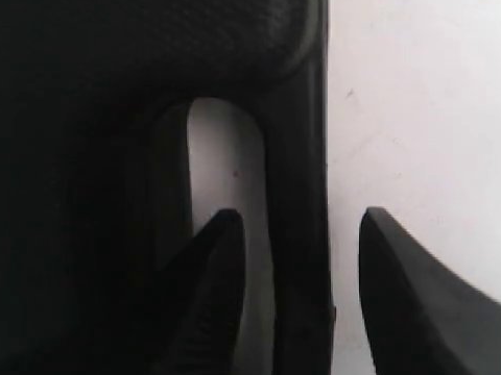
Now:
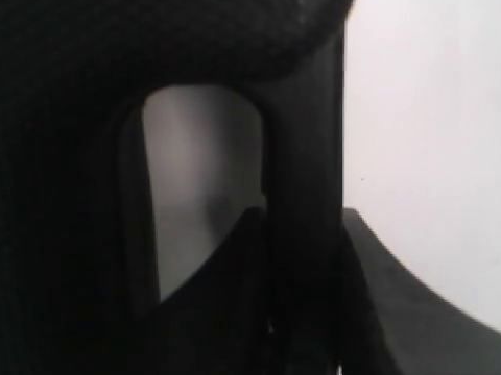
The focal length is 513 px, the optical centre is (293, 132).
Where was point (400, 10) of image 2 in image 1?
out of view
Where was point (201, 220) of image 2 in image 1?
out of view
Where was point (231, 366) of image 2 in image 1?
on the gripper
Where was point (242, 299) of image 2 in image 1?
on the gripper
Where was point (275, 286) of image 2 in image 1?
on the gripper
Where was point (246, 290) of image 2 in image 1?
on the gripper
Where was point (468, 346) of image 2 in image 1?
on the gripper
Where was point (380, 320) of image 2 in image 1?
on the gripper
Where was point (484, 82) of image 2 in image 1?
out of view
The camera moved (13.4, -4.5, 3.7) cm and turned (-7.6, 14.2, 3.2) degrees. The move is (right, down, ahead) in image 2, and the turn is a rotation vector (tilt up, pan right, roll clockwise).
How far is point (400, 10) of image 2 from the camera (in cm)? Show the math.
Match in image 1: out of view, so can't triangulate
Estimated depth ≈ 13.1 cm
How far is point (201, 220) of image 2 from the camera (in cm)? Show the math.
Match in image 1: out of view, so can't triangulate
Estimated depth ≈ 13.8 cm
